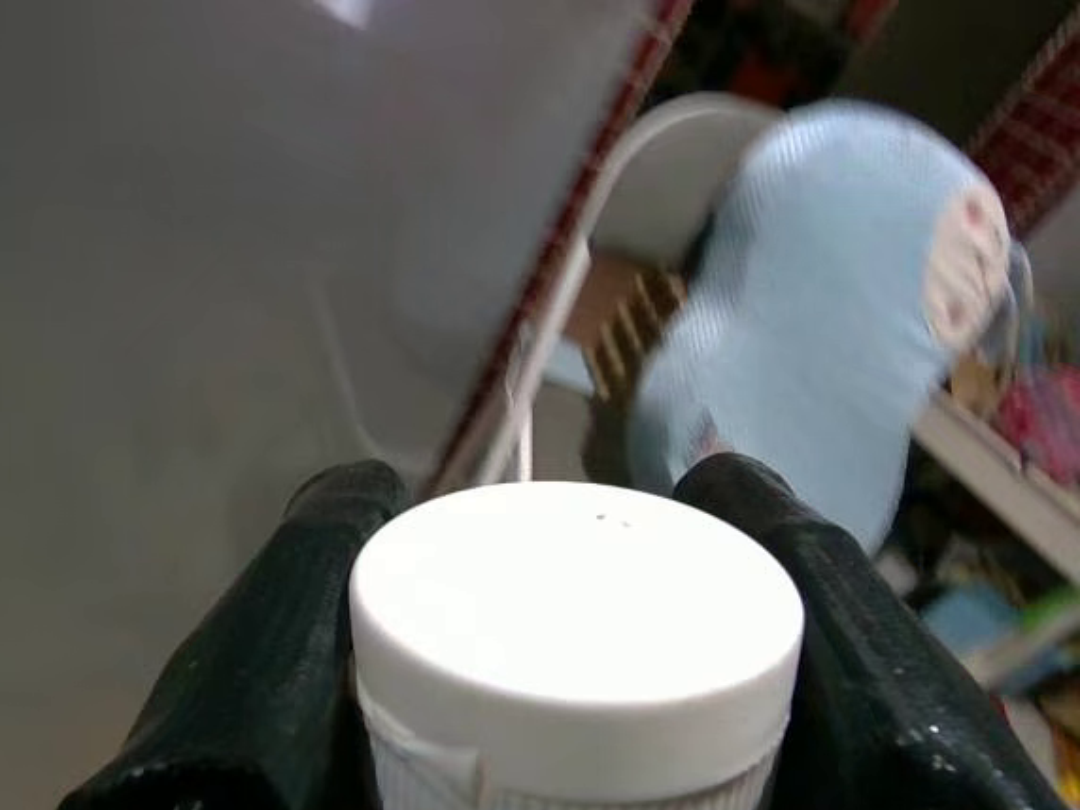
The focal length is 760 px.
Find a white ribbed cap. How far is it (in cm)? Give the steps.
Position in the image: (576, 654)
Opposite edges: (357, 693), (792, 693)
Span in the image = 792 - 357 = 435 px
Physical span: about 3.4 cm
Distance from the camera = focal length * physical span / span in the image = 760 * 3.4 / 435 = 5.9 cm
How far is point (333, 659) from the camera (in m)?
0.061
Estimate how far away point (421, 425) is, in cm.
41.0
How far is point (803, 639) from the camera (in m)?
0.064
